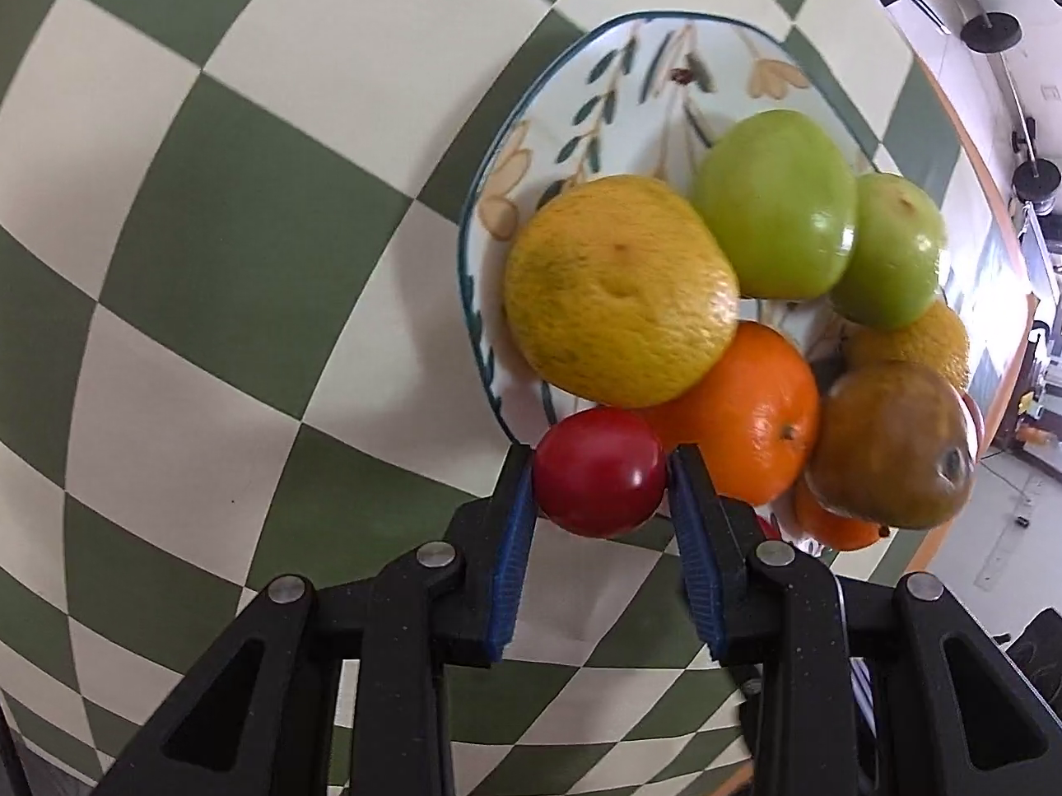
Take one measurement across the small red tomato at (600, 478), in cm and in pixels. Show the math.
True size ≈ 3.0 cm
Edge pixels: (600, 407), (600, 537)
Size in pixels = 537 − 407 = 130 px
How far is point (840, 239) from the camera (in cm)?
13.7
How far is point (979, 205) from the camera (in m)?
0.286
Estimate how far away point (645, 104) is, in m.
0.149
